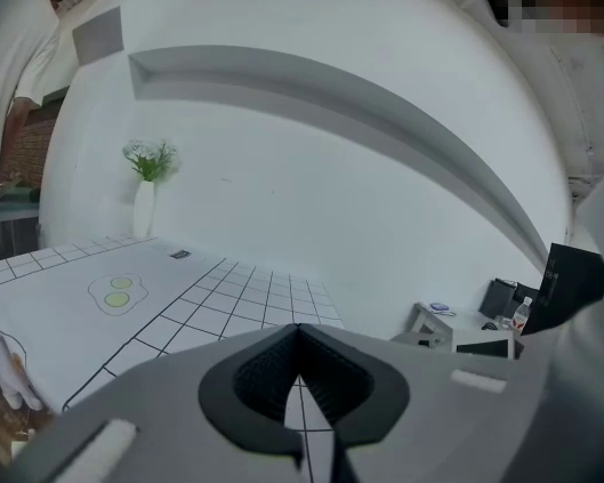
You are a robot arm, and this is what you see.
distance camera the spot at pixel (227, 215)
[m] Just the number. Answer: 0.558
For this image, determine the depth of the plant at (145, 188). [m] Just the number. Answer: 0.448
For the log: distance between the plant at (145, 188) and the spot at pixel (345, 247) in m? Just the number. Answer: 0.733
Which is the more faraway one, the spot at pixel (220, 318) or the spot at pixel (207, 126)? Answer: spot at pixel (207, 126)
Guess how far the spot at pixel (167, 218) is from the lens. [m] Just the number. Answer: 0.534
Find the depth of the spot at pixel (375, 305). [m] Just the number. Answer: 0.688
